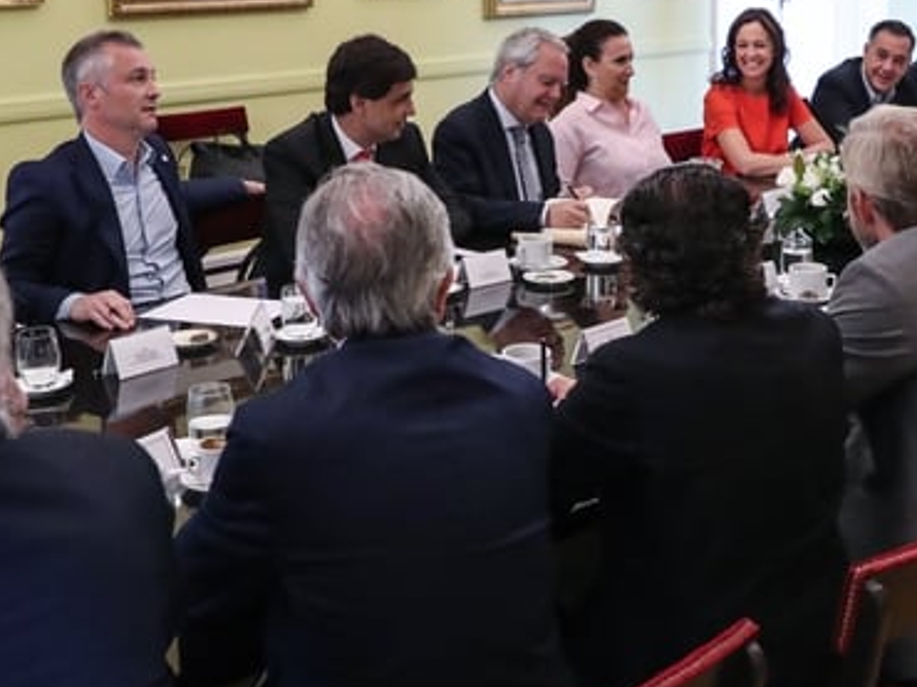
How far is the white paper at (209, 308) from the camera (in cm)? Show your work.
Endpoints: (143, 312), (268, 321)
Actual span ≈ 28.2 cm
Span in the image = √((268 − 143)² + (321 − 312)²) = 125 px
Focal length ≈ 1540 px
Distance = focal length × actual span / span in the image = 1540 × 28.2 / 125 = 347.4 cm
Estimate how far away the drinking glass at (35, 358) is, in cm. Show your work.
Endpoints: (37, 326), (37, 390)
Actual span ≈ 12.1 cm
Span in the image = 390 − 326 = 64 px
Distance = focal length × actual span / span in the image = 1540 × 12.1 / 64 = 291.2 cm
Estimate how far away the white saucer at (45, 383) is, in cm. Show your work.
Endpoints: (18, 382), (73, 380)
Actual span ≈ 10.2 cm
Span in the image = √((73 − 18)² + (382 − 380)²) = 55 px
Distance = focal length × actual span / span in the image = 1540 × 10.2 / 55 = 285.6 cm
